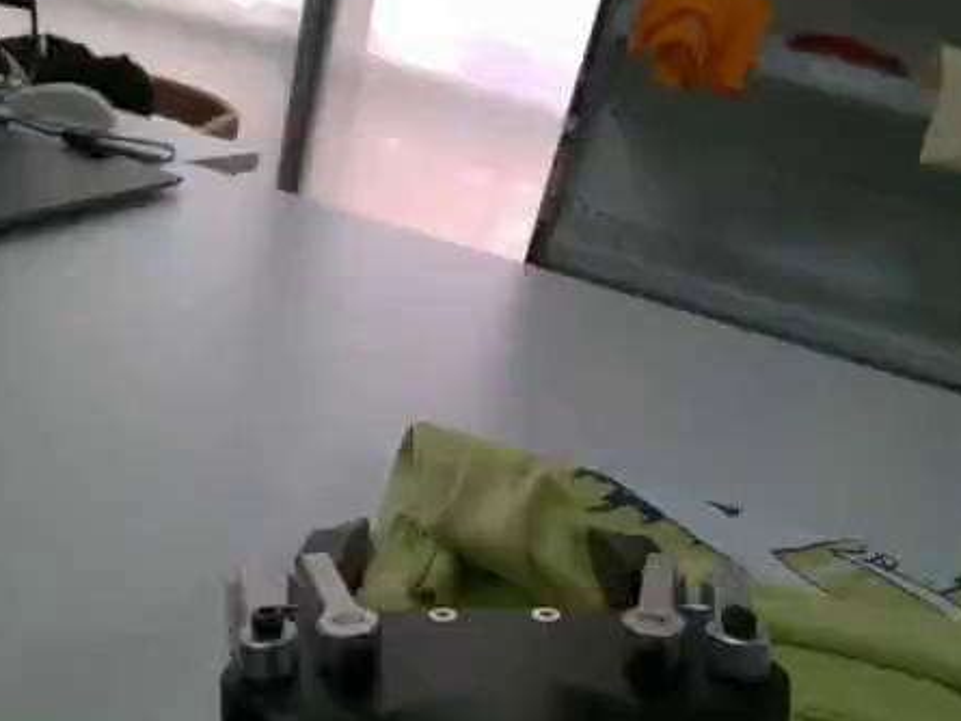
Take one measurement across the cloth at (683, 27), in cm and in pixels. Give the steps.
True size ≈ 18.3 cm
Edges: (637, 13), (756, 51)
Size in pixels = √((756 - 637)² + (51 - 13)²) = 125 px
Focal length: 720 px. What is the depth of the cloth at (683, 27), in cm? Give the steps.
Depth = focal length × true size / size in pixels = 720 × 18.3 / 125 = 105.4 cm
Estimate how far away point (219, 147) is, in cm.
84.6
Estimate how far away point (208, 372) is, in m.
0.311
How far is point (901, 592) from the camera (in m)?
0.274
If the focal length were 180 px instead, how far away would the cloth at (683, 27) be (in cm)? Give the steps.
Depth = focal length × true size / size in pixels = 180 × 18.3 / 125 = 26.4 cm
